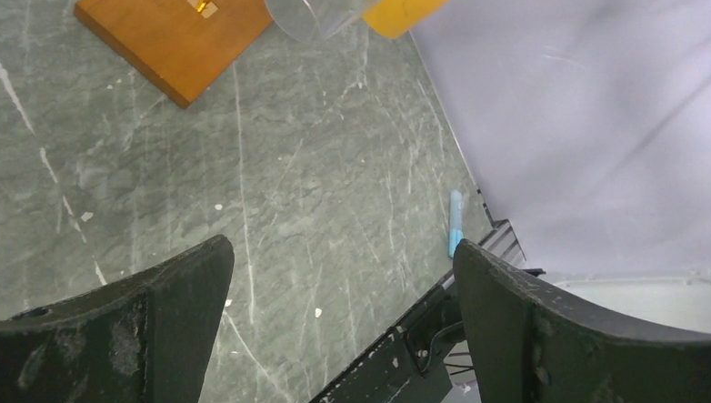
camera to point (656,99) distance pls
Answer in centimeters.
About 55.7 centimeters.
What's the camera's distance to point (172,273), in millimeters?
Estimated at 103 millimeters.
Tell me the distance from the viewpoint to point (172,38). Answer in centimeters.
38.1 centimeters from the camera.
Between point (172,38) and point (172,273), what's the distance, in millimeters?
Approximately 355 millimeters.
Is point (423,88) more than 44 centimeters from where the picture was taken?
yes
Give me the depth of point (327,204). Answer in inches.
About 19.1 inches.
